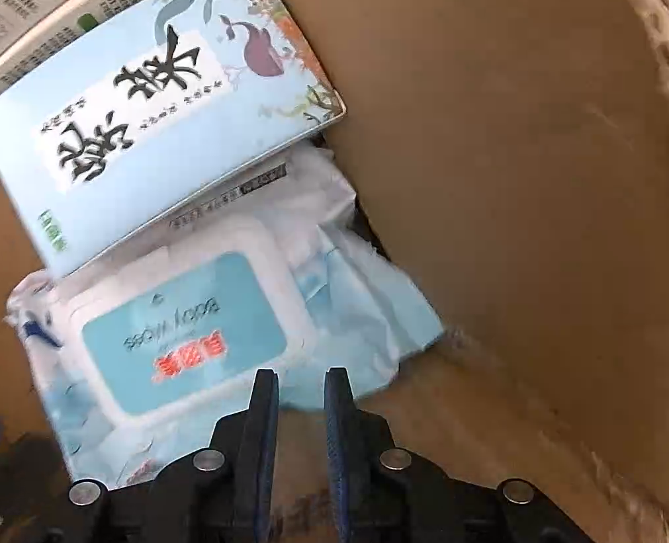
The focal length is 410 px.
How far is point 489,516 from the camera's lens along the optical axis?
61 millimetres

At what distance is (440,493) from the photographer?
0.208 ft

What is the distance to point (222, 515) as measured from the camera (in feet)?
0.20

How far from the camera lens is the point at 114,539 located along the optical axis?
0.175ft

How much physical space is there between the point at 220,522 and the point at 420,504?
0.112ft

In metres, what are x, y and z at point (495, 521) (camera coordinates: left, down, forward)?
(-0.030, 0.045, 0.059)

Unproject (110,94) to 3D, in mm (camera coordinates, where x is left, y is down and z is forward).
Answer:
(84, -68, 127)

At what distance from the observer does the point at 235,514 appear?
0.197 feet

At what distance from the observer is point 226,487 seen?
6.7 centimetres

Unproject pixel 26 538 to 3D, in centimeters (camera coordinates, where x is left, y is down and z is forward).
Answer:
(5.0, 4.5, 4.2)

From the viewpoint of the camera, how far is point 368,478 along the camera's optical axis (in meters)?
0.07

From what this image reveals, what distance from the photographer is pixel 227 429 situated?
0.08 m

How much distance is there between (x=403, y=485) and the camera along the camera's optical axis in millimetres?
66
